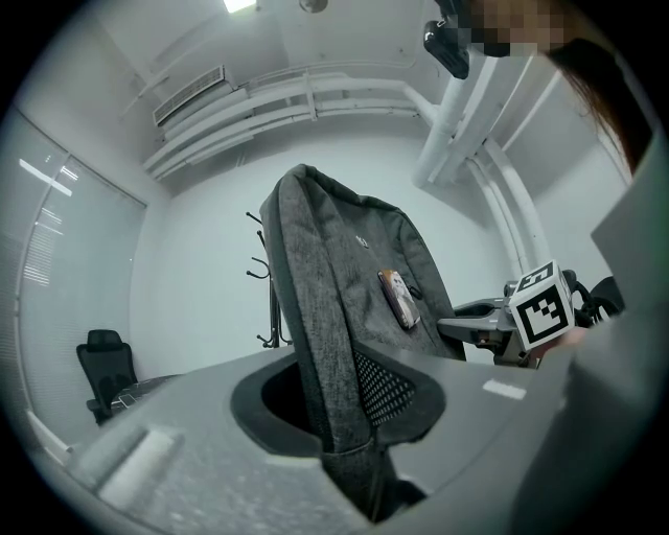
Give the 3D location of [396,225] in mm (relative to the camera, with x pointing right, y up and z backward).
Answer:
(114, 75, -273)

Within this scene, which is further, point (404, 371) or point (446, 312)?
point (446, 312)

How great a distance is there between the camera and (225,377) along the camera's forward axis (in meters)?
0.05

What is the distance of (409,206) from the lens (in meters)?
1.09

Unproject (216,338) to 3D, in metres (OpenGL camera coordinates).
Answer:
(-0.897, -0.552, -0.978)

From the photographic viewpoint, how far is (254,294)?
103.3 centimetres

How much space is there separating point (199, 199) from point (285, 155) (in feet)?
3.58

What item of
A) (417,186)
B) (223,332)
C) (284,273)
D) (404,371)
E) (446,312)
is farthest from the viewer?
(417,186)

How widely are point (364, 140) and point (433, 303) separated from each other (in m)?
1.72

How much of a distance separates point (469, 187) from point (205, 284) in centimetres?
247.7

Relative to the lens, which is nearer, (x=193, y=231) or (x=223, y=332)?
(x=223, y=332)

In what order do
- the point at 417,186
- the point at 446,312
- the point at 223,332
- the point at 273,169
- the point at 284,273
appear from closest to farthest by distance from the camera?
1. the point at 284,273
2. the point at 446,312
3. the point at 223,332
4. the point at 417,186
5. the point at 273,169

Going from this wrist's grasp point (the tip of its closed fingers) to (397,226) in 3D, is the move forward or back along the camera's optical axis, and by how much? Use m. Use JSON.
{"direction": "forward", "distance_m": 0.163}

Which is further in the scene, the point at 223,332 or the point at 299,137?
the point at 299,137

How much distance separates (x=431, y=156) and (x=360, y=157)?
2.085 feet

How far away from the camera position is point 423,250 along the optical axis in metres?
0.25

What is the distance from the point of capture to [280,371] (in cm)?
6.8

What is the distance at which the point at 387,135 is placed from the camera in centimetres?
132.4

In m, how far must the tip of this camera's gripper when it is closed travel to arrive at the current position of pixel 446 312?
0.20

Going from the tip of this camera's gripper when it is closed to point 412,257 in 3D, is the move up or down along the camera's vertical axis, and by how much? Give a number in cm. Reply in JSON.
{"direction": "up", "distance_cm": 6.8}

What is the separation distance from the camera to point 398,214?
0.28 meters

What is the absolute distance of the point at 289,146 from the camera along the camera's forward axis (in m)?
1.39

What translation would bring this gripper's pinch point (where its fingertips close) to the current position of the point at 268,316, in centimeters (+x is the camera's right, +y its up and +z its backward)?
(-45.3, -28.4, -87.6)

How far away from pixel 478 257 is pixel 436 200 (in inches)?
21.88

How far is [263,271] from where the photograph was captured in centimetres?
106.8

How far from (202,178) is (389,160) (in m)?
2.16

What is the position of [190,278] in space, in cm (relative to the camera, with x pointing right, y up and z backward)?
(-128.8, -11.3, -112.4)
